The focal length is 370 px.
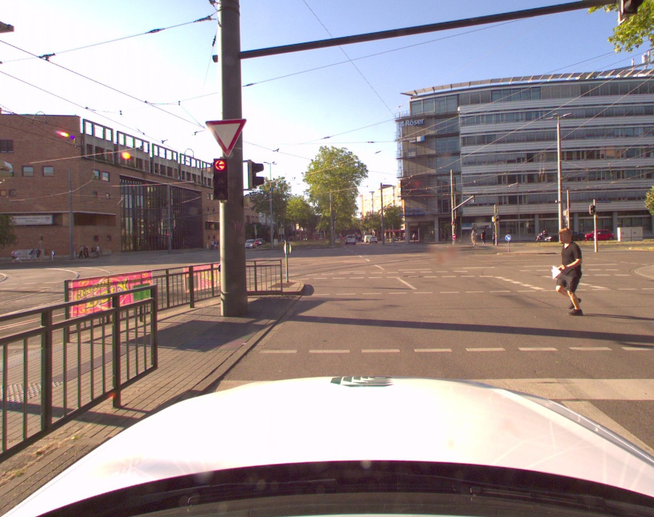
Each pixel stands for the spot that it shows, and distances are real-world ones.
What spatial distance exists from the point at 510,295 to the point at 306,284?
20.8ft

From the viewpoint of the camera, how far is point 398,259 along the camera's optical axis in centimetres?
2417

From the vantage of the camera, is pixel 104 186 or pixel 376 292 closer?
pixel 376 292

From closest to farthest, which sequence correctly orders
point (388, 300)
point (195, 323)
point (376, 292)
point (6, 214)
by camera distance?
point (195, 323) → point (388, 300) → point (376, 292) → point (6, 214)

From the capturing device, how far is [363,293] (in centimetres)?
1016

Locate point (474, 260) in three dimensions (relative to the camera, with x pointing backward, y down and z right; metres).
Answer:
(-20.83, 0.10, 8.58)

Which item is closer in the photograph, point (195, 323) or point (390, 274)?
point (195, 323)

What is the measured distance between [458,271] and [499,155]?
49250 millimetres

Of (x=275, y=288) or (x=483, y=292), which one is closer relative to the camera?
(x=483, y=292)

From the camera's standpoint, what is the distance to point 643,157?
52.4 m

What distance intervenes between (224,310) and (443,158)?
60.8 metres

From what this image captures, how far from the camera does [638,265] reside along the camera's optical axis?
15769mm

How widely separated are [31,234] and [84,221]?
7502mm

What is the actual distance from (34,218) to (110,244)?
989cm

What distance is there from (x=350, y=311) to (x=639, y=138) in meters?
67.9

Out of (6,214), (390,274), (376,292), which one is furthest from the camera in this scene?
(6,214)

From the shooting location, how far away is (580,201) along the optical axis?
5414cm

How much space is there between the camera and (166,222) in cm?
6383

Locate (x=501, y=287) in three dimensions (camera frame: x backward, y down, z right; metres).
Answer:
(-10.51, 0.83, 5.10)

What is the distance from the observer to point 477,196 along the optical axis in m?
57.3

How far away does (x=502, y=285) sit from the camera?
11105mm

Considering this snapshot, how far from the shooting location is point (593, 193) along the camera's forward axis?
5369cm

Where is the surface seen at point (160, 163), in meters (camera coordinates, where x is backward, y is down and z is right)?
(-73.40, -18.22, -31.60)
